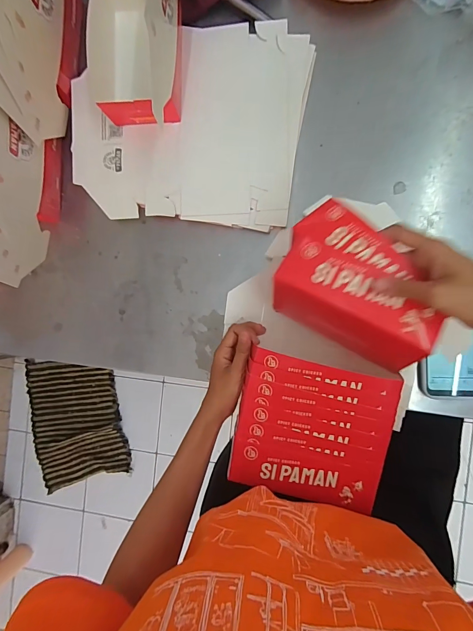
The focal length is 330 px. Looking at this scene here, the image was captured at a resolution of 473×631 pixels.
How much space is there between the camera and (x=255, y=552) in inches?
10.31

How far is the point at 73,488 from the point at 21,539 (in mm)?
355

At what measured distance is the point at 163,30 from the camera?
395 millimetres

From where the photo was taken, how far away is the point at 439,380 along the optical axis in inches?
18.75

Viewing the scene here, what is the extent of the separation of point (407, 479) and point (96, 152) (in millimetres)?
740

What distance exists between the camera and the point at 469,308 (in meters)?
0.301

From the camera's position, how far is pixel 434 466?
544 mm

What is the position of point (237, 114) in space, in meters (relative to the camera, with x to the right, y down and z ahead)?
(0.001, -0.304, 0.506)

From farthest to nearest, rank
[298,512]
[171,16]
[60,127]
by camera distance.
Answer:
[60,127] → [171,16] → [298,512]

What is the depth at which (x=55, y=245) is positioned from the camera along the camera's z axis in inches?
22.22

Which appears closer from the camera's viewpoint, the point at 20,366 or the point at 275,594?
the point at 275,594

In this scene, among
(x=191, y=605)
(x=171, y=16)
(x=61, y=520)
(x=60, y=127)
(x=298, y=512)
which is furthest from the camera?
(x=61, y=520)

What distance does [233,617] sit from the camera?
0.210 m

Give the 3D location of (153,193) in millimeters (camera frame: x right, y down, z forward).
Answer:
(-131, -191, 525)

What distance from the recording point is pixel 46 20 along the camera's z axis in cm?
45.3

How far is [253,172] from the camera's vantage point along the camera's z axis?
0.505m

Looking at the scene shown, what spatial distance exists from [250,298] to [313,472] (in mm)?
253

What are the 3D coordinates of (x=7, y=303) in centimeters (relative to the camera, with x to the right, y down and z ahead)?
(-40.9, -2.2, 59.6)

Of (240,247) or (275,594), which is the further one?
(240,247)

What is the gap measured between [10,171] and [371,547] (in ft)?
1.952

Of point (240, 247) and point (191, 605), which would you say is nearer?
point (191, 605)

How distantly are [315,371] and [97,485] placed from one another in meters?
1.386

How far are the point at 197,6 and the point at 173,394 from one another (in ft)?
3.975
